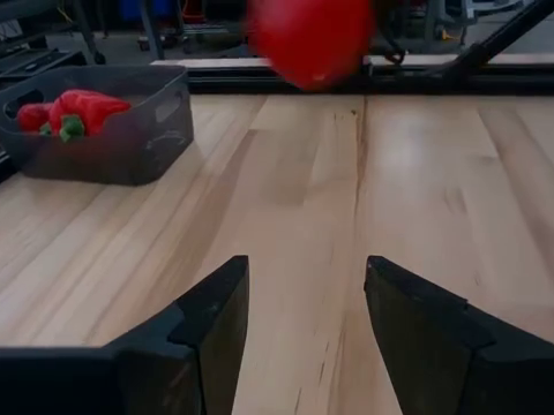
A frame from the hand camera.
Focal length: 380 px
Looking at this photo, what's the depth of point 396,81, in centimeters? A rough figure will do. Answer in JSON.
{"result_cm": 51}
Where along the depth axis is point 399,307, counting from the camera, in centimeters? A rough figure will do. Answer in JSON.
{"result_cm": 8}
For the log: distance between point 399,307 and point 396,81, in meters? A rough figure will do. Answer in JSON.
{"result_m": 0.49}
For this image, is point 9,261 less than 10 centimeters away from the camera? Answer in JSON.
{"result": false}
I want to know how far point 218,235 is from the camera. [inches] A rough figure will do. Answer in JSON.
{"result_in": 12}
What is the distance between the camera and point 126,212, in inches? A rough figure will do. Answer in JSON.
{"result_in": 14}
